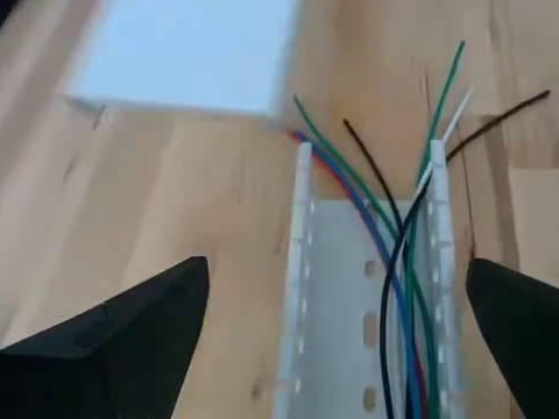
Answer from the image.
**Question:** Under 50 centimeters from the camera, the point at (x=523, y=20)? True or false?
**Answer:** True

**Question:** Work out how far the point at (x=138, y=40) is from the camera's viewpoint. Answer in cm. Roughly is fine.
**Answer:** 29 centimeters

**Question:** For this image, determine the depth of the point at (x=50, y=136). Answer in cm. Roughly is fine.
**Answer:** 26 centimeters

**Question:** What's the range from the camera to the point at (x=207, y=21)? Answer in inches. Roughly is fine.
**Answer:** 11 inches

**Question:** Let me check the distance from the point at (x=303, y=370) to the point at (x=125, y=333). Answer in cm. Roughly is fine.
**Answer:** 11 centimeters

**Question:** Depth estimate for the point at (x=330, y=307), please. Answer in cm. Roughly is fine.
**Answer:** 16 centimeters

